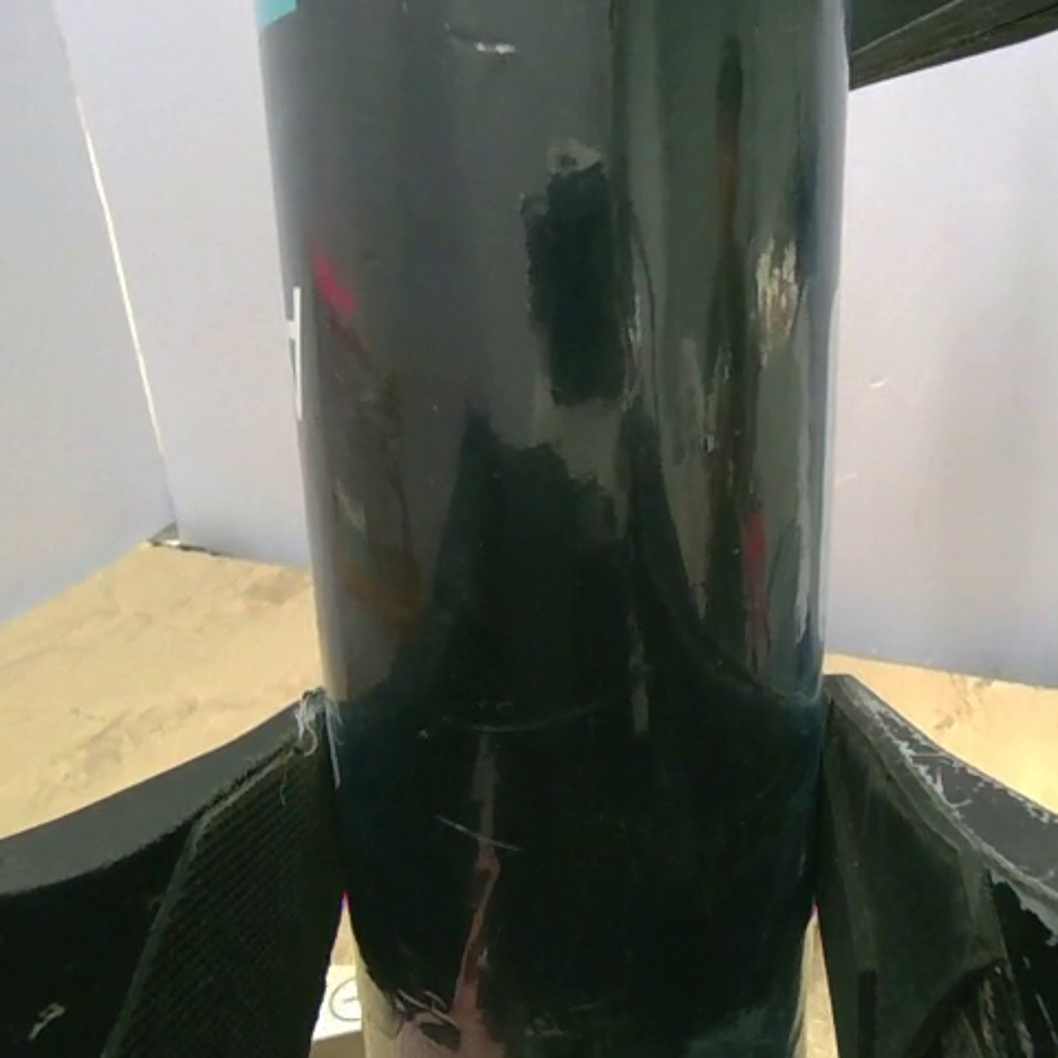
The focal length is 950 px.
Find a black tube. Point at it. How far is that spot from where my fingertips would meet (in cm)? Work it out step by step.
Where the fingertips would meet: at (608, 698), depth ~ 14.8 cm
Black tube: at (556, 164), depth ~ 8.1 cm
Forward = object depth - fingertip depth = 8.1 - 14.8 = -6.7 cm
Right of the fingertips ~ -0.1 cm
Down from the fingertips ~ -5.7 cm
Total distance = sqrt(forward**2 + right**2 + down**2) = sqrt((-6.7)**2 + (-0.1)**2 + (-5.7)**2) = 8.8 cm
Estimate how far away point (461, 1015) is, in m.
0.110
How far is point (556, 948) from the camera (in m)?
0.105
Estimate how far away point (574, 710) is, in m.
0.097
